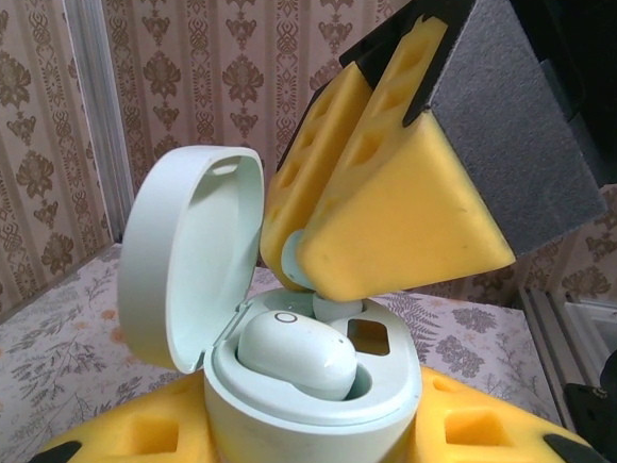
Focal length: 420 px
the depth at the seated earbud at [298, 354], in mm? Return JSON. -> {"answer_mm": 71}
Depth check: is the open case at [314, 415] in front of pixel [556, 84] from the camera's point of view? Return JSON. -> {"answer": true}
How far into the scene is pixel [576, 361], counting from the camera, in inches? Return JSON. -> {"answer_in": 20.9}
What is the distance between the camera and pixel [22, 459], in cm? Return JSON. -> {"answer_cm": 37.9}
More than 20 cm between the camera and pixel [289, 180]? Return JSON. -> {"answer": false}
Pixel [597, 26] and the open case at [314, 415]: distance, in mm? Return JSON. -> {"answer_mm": 101}
